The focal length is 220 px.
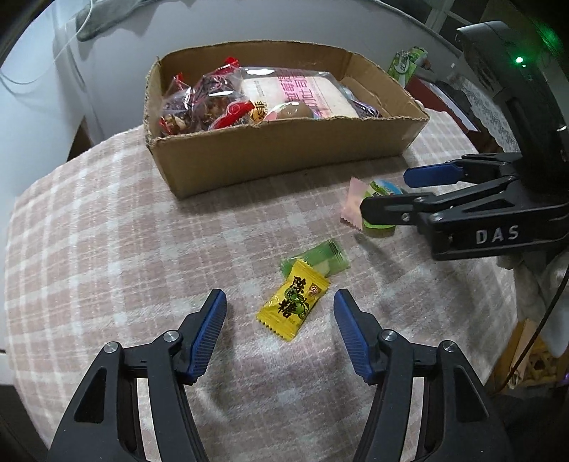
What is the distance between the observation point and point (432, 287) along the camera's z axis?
158 mm

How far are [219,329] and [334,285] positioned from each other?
8.4 cm

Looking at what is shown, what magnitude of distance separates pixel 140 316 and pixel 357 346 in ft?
0.439

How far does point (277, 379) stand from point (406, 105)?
28.9cm

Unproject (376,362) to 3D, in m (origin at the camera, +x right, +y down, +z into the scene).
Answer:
(0.035, 0.046, 0.065)

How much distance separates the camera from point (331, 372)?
0.122 metres

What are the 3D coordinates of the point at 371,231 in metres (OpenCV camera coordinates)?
(0.075, -0.004, 0.171)

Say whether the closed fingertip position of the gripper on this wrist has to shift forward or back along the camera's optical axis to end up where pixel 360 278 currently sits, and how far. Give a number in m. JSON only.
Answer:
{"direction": "forward", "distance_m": 0.023}

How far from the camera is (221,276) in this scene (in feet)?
0.460

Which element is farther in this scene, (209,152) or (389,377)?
(209,152)

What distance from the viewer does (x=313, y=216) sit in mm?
168

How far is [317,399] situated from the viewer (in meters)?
0.113

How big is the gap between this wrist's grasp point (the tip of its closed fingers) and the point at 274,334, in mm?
28

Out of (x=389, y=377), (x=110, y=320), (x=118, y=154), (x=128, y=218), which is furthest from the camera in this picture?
(x=118, y=154)

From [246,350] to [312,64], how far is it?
331 mm

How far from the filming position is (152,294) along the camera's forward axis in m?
0.127

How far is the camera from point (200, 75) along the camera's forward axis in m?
0.193

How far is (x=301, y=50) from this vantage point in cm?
20.6

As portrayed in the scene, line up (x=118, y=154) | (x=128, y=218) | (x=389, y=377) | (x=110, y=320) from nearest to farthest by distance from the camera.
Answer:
(x=389, y=377)
(x=110, y=320)
(x=128, y=218)
(x=118, y=154)

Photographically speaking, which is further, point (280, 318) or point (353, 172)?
point (353, 172)

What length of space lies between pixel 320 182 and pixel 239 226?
3.18 inches

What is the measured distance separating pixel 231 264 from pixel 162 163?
0.081 metres

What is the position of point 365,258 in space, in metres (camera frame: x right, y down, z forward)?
(0.066, 0.017, 0.161)

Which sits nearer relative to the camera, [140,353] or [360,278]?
[140,353]

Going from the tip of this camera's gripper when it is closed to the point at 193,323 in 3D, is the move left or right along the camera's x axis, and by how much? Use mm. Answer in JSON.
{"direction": "left", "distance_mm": 38}

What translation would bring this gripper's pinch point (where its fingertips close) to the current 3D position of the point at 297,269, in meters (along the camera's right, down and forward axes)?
(0.011, -0.014, 0.009)

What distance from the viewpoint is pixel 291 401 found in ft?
0.365
